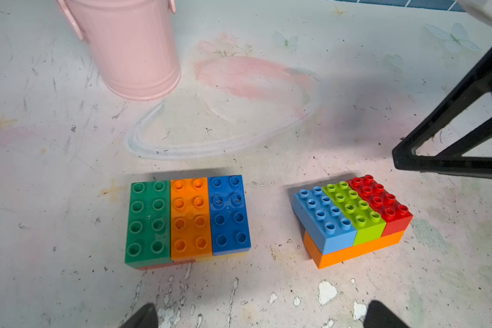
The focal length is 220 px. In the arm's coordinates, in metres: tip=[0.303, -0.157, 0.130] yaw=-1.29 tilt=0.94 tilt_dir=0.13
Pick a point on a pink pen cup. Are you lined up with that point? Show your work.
Pink pen cup: pixel (123, 32)
Spot straight below the gripper: (235, 299)
Offset right in the picture ≈ -0.120 m
Offset up in the picture ≈ 0.208 m
Picture right, in the arm's axes = (cos(yaw), sin(yaw)) = (cos(-1.29), sin(-1.29)) = (0.277, -0.961)
Picture up, in the arm's axes = (-sin(yaw), cos(yaw)) = (0.961, 0.277)
Move = offset right · picture right + offset up · picture up = -0.120 · (0.277, -0.961) + 0.208 · (0.961, 0.277) = (0.167, 0.173) m
New position = tip + move = (0.303, -0.157) + (0.167, 0.173) = (0.470, 0.016) m
Distance to move = √(0.167² + 0.173²) = 0.240 m
Lined up (within 0.02 m)? 0.240 ≥ 0.02, so no
